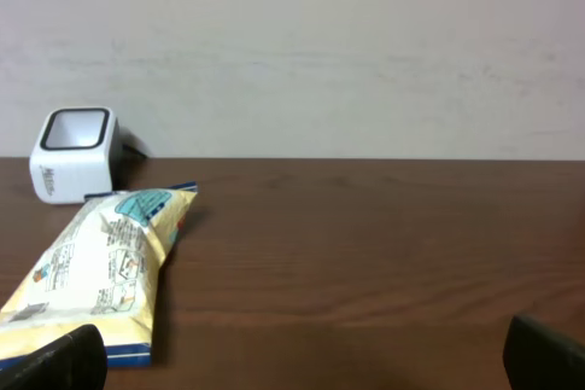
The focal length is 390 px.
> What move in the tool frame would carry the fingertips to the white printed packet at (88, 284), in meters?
left 0.164, down 0.103, forward 0.180
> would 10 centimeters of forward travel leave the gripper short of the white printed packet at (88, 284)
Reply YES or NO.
YES
